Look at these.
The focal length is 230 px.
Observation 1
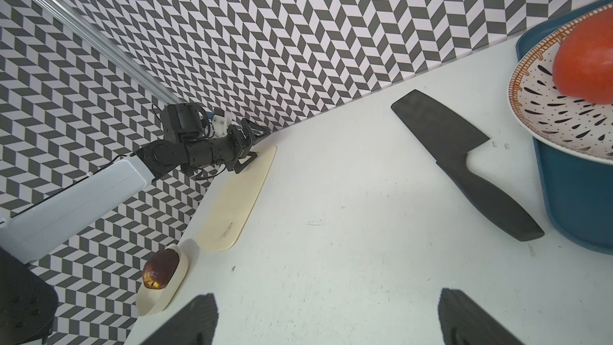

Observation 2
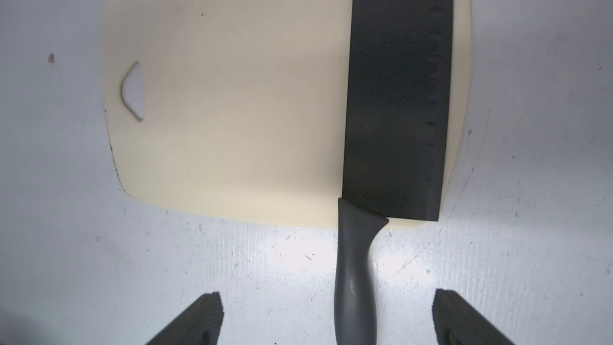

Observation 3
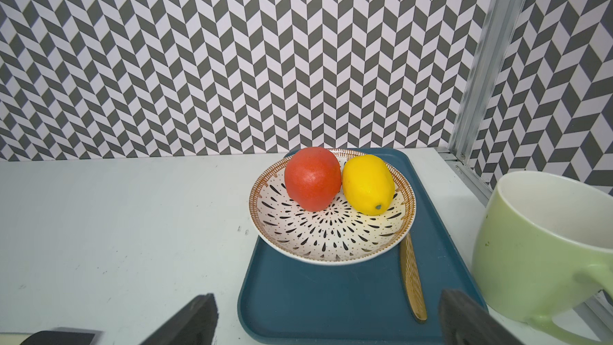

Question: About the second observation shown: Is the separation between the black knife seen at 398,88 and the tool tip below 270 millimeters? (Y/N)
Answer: Y.

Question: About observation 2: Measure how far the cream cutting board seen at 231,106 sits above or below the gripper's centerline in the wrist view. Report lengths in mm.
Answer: Nudge it 43 millimeters up.

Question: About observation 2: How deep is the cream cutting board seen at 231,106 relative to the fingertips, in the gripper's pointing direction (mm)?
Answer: Around 117 millimeters to go.

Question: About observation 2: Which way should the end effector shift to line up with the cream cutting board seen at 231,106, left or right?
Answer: I'm going with left.

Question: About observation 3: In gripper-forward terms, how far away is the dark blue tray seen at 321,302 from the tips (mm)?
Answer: Roughly 74 millimeters.

